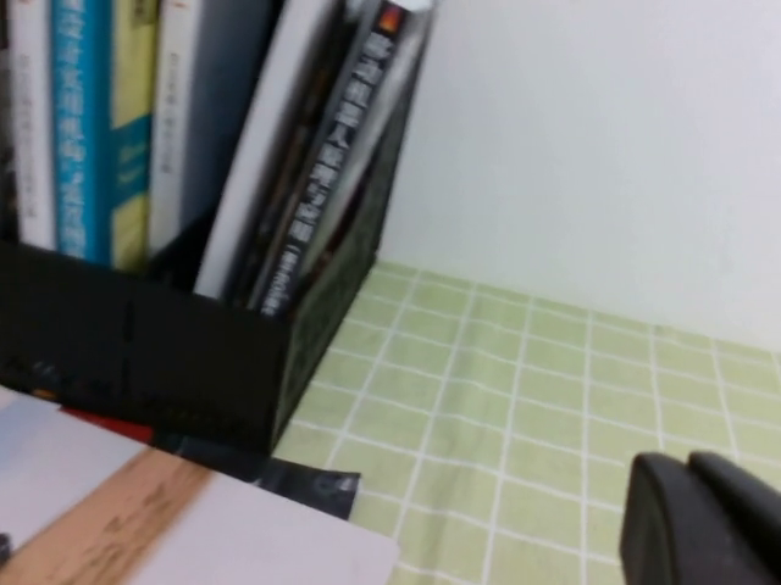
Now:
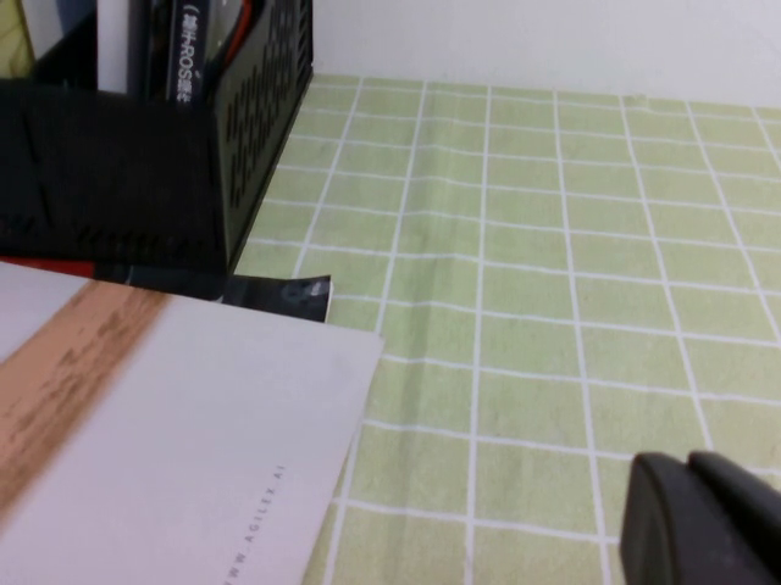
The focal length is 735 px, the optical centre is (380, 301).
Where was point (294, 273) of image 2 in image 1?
[328, 462]
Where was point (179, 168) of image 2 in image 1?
[247, 365]
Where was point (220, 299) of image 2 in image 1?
[257, 481]
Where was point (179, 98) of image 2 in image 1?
[264, 310]
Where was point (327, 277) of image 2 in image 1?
[358, 474]
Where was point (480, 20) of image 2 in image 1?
[529, 238]
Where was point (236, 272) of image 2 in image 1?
[276, 454]
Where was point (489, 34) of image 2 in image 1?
[536, 251]
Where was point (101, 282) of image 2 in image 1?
[156, 449]
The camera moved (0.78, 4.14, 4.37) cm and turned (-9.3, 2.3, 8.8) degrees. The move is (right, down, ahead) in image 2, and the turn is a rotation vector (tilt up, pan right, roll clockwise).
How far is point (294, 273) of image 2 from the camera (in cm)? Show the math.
Match in image 1: (328, 462)
Lens distortion: small
Corrected for the turn = (328, 462) rotated by (9.3, -2.3, -8.8) degrees = (316, 349)
Shift in y = 349 - 273 = 76 px
Pixels from centre = 349 - 301 = 48 px
Depth = (focal length * move down - pixels from centre * move ahead) / shift = (735 * 4.14 - 48 * 4.37) / 76 = (3042.9 - 209.76) / 76 = 2833.14 / 76 = 37.3 cm
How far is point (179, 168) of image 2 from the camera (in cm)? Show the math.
Match in image 1: (247, 365)
Lens distortion: small
Corrected for the turn = (247, 365) rotated by (9.3, -2.3, -8.8) degrees = (219, 268)
Shift in y = 268 - 168 = 100 px
Pixels from centre = 268 - 301 = -33 px
Depth = (focal length * move down - pixels from centre * move ahead) / shift = (735 * 4.14 - (-33) * 4.37) / 100 = (3042.9 - (-144.21)) / 100 = 3187.11 / 100 = 31.9 cm
